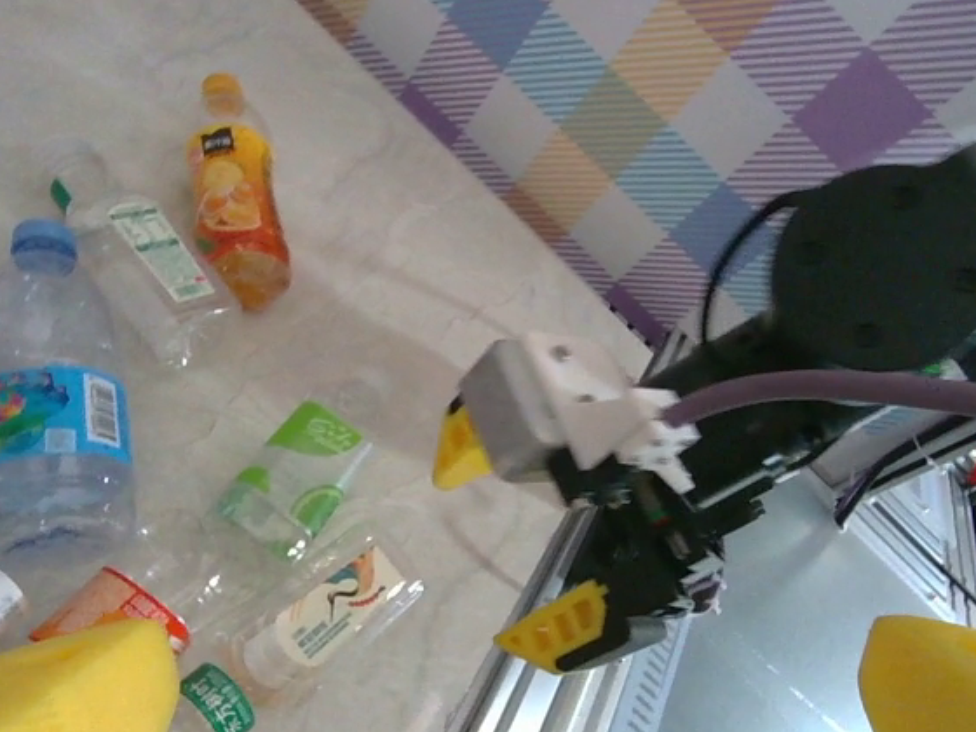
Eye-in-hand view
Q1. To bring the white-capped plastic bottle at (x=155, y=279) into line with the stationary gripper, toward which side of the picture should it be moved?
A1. right

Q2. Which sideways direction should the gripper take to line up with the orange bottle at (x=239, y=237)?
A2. left

